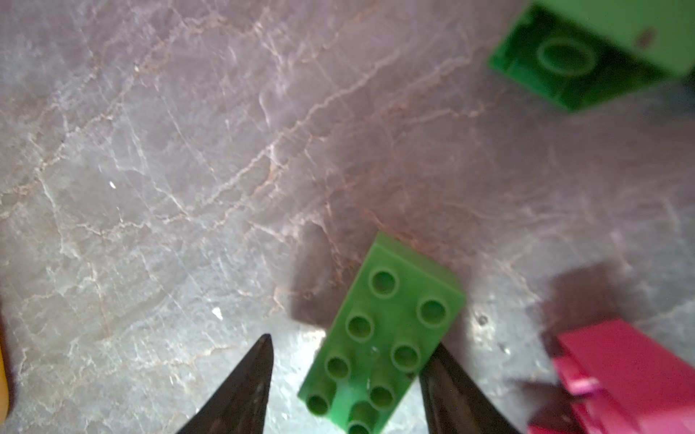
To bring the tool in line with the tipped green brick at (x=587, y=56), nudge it right.
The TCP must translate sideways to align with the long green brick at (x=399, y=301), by 2 cm right.
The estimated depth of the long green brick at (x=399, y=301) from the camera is 8 cm.
